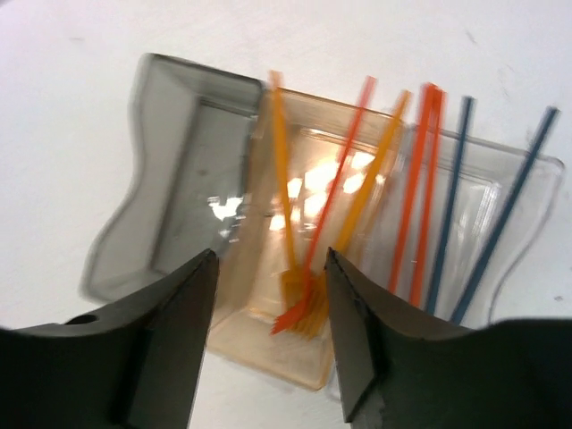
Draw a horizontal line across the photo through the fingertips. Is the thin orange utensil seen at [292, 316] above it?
No
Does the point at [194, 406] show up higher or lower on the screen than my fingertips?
Lower
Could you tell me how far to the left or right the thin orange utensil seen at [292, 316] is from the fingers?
Right 1.1 centimeters
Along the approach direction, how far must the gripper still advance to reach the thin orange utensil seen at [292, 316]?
Approx. 2.6 centimeters
